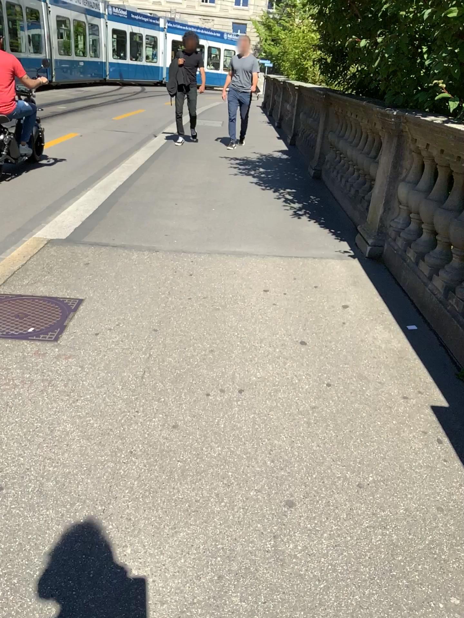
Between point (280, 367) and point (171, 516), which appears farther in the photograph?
point (280, 367)

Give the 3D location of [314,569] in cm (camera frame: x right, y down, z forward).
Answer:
(23, 75, 147)

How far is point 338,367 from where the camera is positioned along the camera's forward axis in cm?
251

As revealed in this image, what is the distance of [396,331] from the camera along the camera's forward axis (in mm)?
2904

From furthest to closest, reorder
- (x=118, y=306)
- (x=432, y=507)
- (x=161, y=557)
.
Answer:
(x=118, y=306), (x=432, y=507), (x=161, y=557)

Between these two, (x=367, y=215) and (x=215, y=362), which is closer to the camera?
(x=215, y=362)

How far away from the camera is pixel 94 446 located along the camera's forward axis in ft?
6.18

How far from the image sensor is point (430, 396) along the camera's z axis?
231 cm

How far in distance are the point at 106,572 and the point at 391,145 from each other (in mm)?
3446

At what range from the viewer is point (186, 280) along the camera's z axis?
3.36 meters

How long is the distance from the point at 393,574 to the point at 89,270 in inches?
102

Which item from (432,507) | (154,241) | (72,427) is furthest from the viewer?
(154,241)

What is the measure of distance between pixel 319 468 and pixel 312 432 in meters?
0.20

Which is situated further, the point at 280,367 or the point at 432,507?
the point at 280,367

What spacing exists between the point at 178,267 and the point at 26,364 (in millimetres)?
1431

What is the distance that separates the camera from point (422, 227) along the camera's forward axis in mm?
3393

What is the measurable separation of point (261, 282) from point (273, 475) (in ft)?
5.80

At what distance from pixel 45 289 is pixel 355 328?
184 centimetres

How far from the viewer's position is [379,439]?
2020 mm

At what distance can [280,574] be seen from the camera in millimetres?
1449

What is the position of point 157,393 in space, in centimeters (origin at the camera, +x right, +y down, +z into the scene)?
(-33, 37, 220)

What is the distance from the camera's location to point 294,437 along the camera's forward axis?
6.58ft

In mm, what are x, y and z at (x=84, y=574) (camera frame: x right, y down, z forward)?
(-408, 736, 1417)
